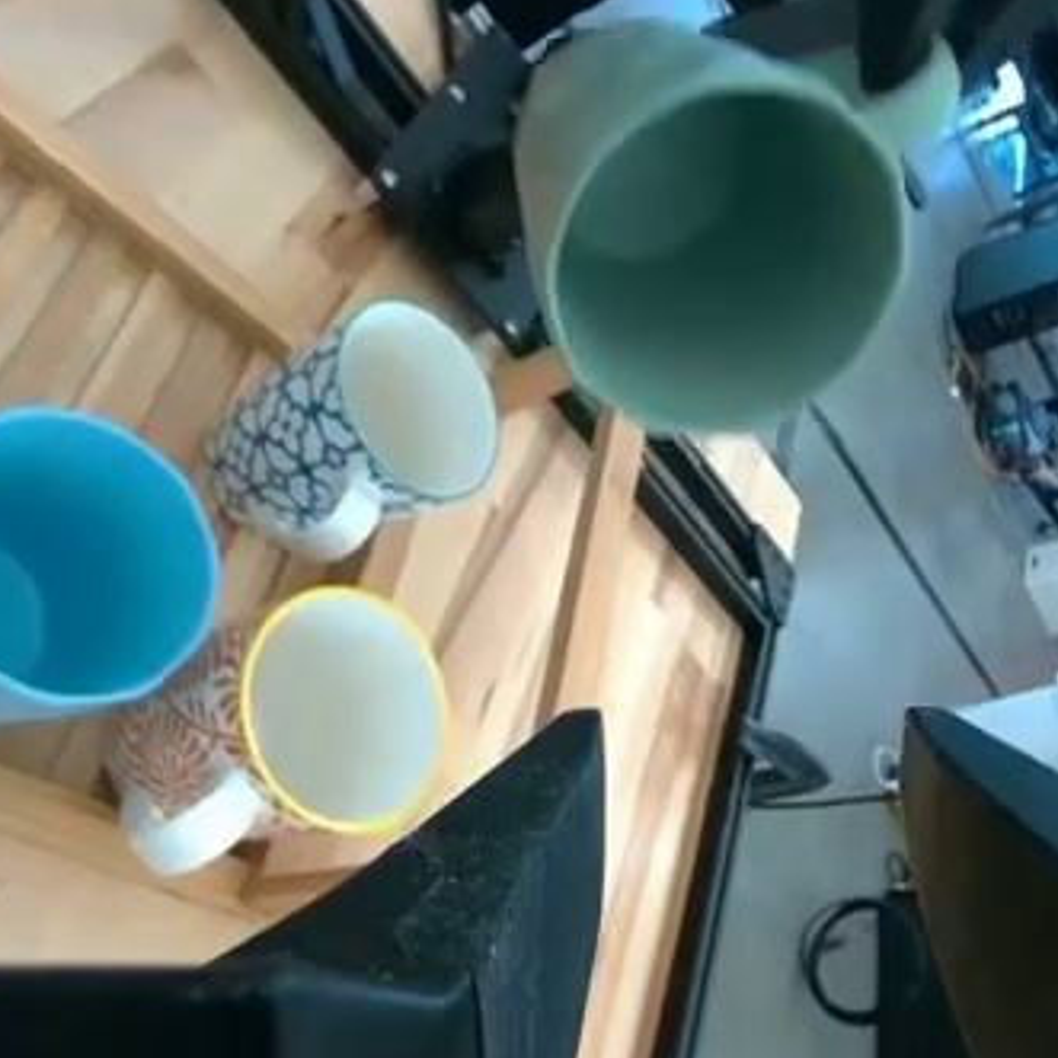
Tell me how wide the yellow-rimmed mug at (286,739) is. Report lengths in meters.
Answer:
0.067
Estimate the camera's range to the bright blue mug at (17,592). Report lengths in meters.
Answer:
0.361
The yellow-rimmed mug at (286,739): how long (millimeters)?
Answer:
119
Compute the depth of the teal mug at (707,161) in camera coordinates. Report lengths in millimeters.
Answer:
285
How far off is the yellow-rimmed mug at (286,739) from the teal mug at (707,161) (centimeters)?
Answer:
21.8
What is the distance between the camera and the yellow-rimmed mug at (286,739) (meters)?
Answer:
0.331
